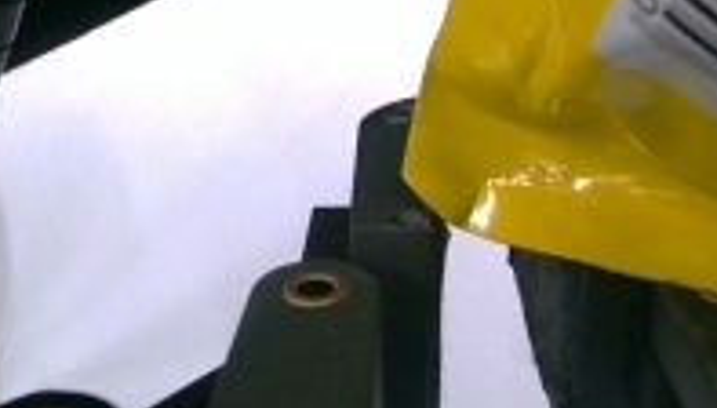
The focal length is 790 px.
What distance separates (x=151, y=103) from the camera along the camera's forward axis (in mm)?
342

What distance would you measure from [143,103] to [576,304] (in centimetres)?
29.3

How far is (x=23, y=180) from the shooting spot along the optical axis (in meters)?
0.333

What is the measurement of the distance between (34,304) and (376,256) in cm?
23.5

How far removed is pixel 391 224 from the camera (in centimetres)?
8.0

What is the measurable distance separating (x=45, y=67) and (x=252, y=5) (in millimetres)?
105

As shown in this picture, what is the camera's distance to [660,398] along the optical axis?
0.076m

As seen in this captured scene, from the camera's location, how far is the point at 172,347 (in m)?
0.254

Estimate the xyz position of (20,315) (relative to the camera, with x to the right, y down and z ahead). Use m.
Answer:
(-0.115, 0.037, 0.284)

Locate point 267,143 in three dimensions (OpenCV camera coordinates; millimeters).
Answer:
(-34, -23, 304)

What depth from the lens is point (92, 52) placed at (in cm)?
38.1

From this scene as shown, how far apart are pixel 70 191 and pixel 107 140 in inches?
1.09

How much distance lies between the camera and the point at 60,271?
29.2cm

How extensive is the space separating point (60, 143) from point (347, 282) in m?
0.296

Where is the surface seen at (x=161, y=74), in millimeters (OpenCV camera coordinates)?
(-86, -58, 353)

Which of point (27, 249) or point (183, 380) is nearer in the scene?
point (183, 380)

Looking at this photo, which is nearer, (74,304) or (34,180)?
(74,304)

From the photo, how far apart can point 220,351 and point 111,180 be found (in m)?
0.102

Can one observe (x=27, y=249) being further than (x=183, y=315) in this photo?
Yes

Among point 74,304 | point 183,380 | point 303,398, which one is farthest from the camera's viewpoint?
point 74,304

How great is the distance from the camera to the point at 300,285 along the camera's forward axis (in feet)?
0.250

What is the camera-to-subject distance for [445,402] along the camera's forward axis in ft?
0.708

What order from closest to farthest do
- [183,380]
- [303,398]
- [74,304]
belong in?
[303,398], [183,380], [74,304]
